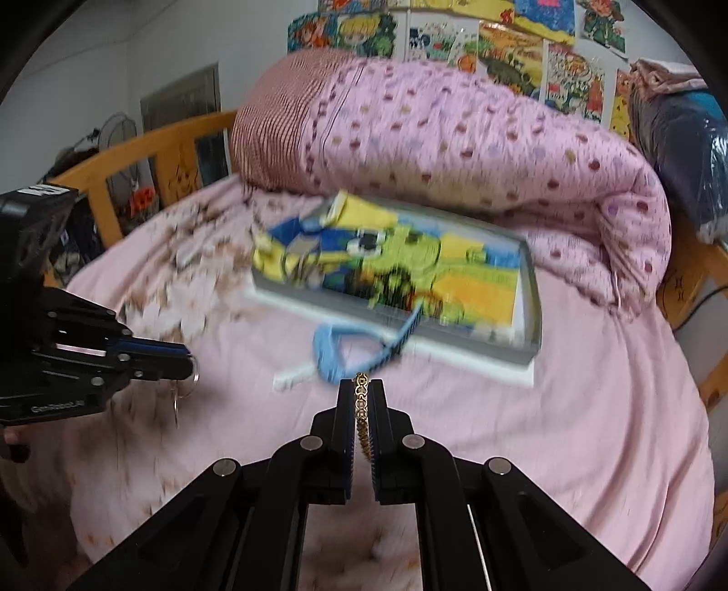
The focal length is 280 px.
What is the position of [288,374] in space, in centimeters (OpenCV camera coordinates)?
(-6.6, 5.4, 25.4)

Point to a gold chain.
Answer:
(362, 409)

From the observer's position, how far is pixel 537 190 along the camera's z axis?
1.027 ft

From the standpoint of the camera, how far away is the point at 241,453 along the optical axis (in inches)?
7.80

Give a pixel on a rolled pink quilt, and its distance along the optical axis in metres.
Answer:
(455, 146), 0.337 metres

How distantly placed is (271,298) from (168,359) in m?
0.201

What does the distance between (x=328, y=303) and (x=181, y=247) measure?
0.312 meters

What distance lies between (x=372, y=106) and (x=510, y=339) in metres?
0.445

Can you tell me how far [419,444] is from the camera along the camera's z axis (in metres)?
0.075

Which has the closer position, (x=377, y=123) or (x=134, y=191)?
(x=377, y=123)

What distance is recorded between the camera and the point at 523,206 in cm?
39.2

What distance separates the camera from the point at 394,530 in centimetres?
15.6

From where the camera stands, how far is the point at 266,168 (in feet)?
1.715

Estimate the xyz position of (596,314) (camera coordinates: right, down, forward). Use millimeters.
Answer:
(349, -4, 302)

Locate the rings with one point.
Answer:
(175,400)

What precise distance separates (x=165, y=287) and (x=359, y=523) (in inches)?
14.86

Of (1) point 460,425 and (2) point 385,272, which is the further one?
(2) point 385,272

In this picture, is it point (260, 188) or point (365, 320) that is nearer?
point (365, 320)

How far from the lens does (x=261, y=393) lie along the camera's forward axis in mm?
241

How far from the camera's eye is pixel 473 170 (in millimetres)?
338
